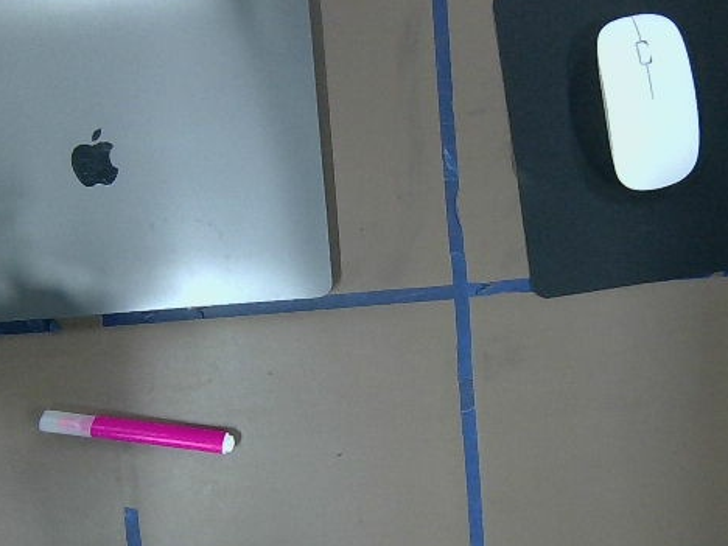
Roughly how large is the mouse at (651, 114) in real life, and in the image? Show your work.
Actual size: about 11.2 cm
Edge pixels: (636, 14), (663, 186)
Size in the image = sqrt((663 - 636)^2 + (186 - 14)^2) = 174 px
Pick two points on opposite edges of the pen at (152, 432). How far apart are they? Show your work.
Actual size: about 13.9 cm
Edge pixels: (41, 419), (235, 443)
Size in the image = sqrt((235 - 41)^2 + (443 - 419)^2) = 195 px
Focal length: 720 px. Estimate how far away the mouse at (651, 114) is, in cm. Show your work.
Distance = focal length * actual size / size in the image = 720 * 11.2 / 174 = 46.3 cm
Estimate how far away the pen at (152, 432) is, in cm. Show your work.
Distance = focal length * actual size / size in the image = 720 * 13.9 / 195 = 51.3 cm
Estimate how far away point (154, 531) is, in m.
0.519
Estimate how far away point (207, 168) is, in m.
0.486
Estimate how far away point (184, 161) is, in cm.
48.6
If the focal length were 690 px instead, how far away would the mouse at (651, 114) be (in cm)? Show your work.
Distance = focal length * actual size / size in the image = 690 * 11.2 / 174 = 44.4 cm
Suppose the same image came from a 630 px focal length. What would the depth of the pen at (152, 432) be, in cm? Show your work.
Distance = focal length * actual size / size in the image = 630 * 13.9 / 195 = 44.9 cm
